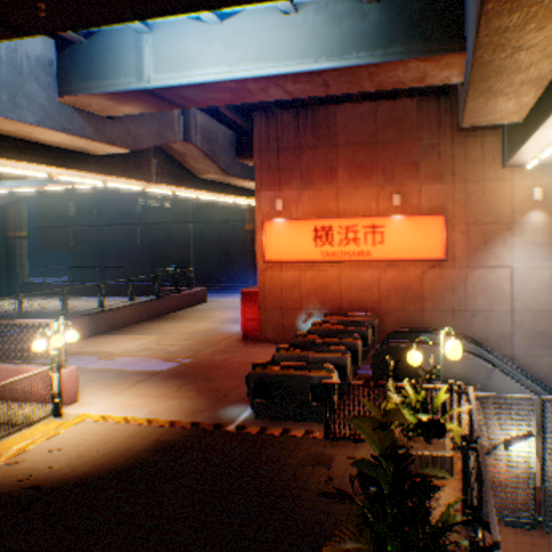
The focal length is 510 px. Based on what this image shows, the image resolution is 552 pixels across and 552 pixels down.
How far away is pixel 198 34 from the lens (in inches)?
458

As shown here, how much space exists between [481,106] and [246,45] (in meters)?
5.33

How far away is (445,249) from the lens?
17343mm

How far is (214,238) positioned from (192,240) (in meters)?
2.29

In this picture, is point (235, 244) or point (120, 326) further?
point (235, 244)

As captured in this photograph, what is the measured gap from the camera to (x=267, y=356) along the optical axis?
17630 mm

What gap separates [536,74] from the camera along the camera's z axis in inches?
333

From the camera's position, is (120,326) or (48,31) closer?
(48,31)

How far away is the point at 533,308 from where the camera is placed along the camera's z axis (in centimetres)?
1677

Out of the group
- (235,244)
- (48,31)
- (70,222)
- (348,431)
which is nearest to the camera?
(48,31)

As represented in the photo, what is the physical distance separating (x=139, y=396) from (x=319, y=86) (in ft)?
30.0

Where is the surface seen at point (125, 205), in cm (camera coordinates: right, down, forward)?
(-1419, -689, 4997)

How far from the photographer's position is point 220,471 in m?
9.22

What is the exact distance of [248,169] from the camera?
24768 mm

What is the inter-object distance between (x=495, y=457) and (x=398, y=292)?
9241 millimetres

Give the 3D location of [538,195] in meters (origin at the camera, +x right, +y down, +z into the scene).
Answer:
(8.64, -2.65, 16.01)

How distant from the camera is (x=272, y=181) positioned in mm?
19358

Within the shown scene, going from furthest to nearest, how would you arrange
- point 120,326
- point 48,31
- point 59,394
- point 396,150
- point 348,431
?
point 120,326 → point 396,150 → point 59,394 → point 348,431 → point 48,31

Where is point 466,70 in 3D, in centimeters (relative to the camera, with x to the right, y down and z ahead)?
(367, -392, 938)

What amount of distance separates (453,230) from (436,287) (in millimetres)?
2113

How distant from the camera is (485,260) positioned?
1712cm

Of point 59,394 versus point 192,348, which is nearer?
point 59,394

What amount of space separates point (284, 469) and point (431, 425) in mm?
2688
